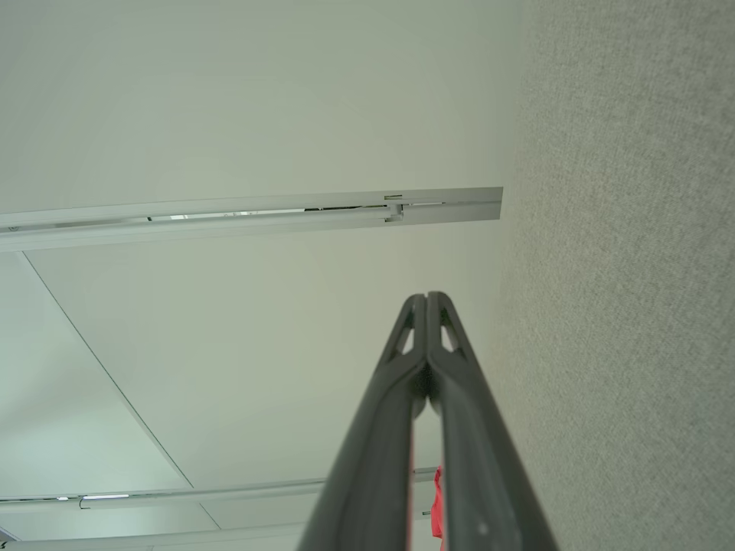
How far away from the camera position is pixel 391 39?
595 mm

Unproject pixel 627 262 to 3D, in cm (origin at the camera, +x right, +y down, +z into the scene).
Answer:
(13.2, -0.7, 17.7)

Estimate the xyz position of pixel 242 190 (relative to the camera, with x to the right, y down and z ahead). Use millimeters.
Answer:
(-233, -159, 744)

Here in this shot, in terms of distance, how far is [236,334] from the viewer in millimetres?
906

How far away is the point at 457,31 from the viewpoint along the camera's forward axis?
22.87 inches

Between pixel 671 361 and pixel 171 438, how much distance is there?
1.240m

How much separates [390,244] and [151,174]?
1.490 feet

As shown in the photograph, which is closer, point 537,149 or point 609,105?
point 609,105

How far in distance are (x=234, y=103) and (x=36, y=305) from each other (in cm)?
61.3

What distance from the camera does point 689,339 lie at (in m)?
0.140

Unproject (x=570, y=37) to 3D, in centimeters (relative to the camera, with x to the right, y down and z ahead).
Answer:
(12.9, -15.3, 22.4)

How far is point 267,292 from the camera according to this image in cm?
84.8

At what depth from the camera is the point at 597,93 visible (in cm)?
19.4

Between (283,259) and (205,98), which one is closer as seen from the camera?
(205,98)

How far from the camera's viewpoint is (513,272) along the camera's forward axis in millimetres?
361

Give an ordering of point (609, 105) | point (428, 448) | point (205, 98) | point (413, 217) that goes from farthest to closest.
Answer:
point (428, 448) > point (413, 217) > point (205, 98) > point (609, 105)

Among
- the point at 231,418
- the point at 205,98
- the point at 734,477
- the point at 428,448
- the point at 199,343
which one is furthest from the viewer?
the point at 428,448

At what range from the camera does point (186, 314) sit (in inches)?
34.17

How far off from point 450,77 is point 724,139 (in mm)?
577

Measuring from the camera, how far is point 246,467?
1206 mm

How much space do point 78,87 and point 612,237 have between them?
0.785 meters

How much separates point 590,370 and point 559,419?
69mm
